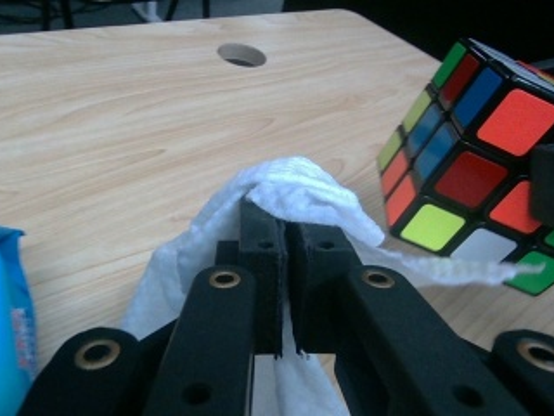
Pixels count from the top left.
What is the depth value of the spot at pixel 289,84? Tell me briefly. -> About 354 millimetres.
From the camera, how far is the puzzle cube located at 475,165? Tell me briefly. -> Its depth is about 108 millimetres.
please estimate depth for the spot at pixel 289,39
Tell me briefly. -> Roughly 426 millimetres from the viewpoint.
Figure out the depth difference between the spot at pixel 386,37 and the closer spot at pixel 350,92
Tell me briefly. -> About 128 millimetres further away.
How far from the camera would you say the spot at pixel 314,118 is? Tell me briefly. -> Around 322 millimetres.
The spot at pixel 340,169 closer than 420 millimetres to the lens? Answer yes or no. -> Yes.
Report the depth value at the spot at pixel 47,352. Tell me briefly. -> I'd estimate 147 millimetres.
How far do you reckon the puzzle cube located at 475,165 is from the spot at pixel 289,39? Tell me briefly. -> About 368 millimetres, straight-line.
